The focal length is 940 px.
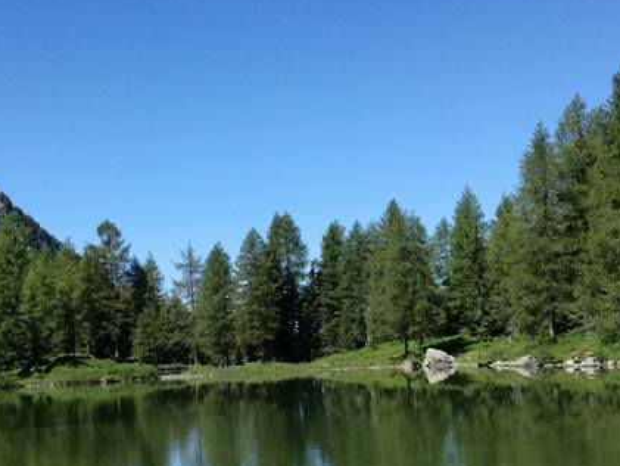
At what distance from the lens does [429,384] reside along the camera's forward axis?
7751cm

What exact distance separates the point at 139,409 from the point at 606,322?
3749 centimetres

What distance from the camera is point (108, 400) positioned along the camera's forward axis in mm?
75600

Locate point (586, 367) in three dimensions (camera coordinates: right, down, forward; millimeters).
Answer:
(22982, 11348, 79676)

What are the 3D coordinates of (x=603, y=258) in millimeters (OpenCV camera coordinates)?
(23267, 2193, 76944)

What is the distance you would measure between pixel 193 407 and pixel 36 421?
444 inches

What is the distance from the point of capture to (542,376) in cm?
7504

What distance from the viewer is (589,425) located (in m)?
40.2

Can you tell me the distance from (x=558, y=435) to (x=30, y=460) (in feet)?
70.3

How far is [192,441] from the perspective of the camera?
142 ft

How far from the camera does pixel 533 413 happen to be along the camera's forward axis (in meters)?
46.7

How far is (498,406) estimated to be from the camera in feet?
171

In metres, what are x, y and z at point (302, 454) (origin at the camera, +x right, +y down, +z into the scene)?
(-0.30, 8.68, 36.41)

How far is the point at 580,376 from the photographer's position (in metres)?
71.6

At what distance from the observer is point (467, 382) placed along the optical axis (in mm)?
75397
